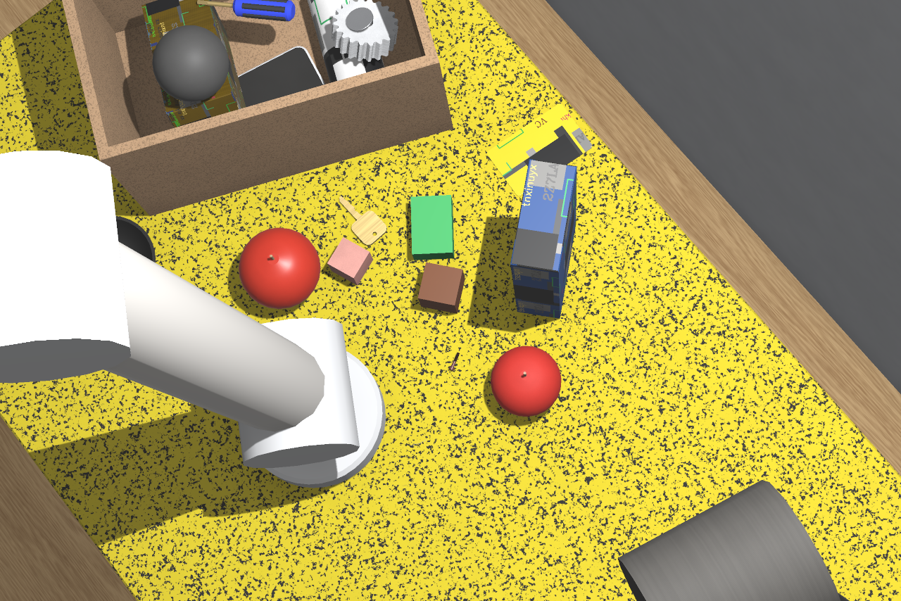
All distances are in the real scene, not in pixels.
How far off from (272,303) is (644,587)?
60.4cm

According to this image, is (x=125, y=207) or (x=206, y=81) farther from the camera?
(x=125, y=207)

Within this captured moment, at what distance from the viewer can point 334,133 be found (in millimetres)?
1464

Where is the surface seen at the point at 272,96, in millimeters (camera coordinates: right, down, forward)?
(-170, -195, 1547)

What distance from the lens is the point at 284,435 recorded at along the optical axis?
1303mm

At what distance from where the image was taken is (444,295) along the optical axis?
1.47 meters

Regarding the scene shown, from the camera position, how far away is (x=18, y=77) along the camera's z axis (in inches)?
62.30

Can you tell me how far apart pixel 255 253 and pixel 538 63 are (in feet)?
3.44

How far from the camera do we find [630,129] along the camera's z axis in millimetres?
2375

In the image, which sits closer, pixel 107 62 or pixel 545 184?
pixel 545 184

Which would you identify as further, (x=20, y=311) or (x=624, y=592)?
(x=624, y=592)

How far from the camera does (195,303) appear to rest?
3.438ft

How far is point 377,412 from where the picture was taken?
144.6 centimetres

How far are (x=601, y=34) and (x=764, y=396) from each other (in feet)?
3.17

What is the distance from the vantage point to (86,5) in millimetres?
1467

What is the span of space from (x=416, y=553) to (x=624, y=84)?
3.660 ft

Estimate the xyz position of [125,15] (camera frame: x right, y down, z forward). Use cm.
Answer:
(-31.1, -27.3, 155.2)
